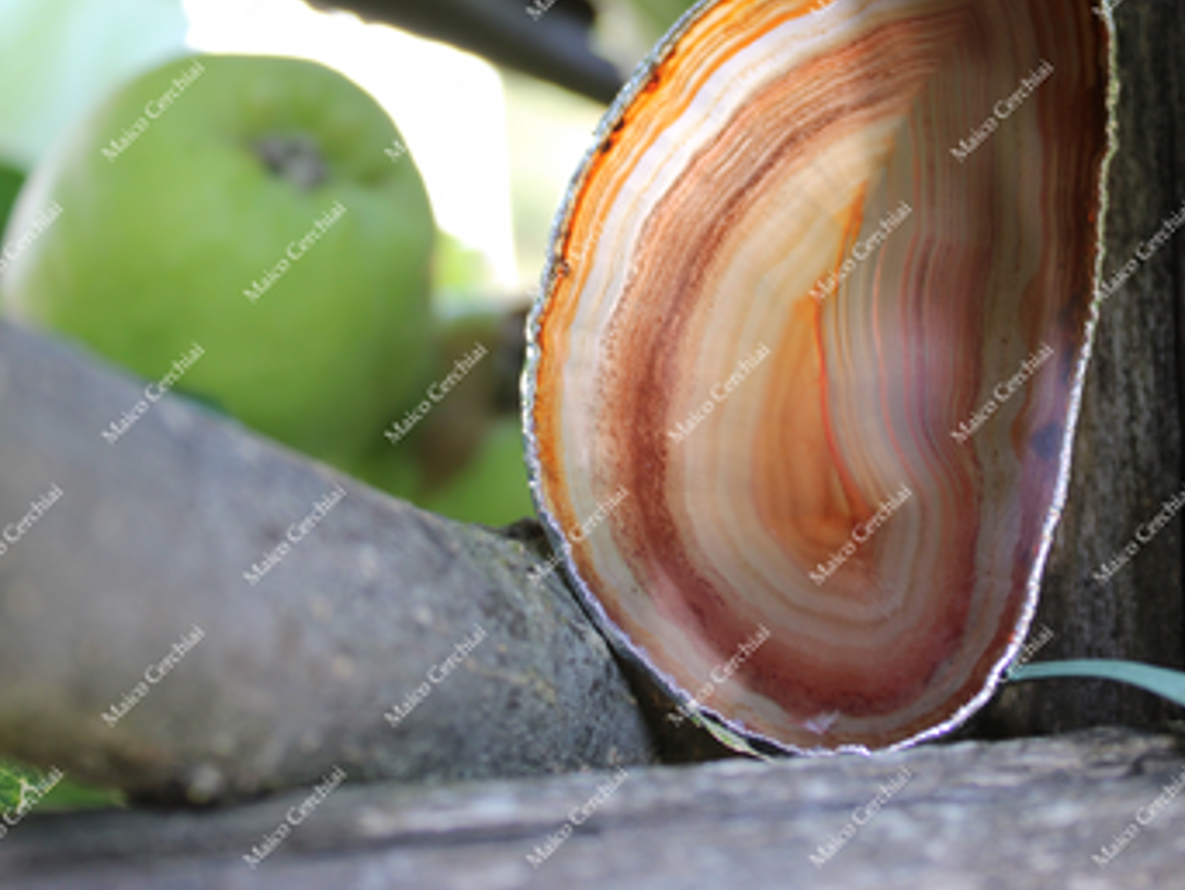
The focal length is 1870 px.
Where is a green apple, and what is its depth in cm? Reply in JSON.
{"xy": [237, 247], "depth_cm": 21.8}
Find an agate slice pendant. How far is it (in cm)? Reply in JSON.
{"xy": [836, 313], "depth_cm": 16.9}
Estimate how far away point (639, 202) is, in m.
0.156
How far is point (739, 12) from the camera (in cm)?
15.5
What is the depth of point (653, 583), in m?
0.158
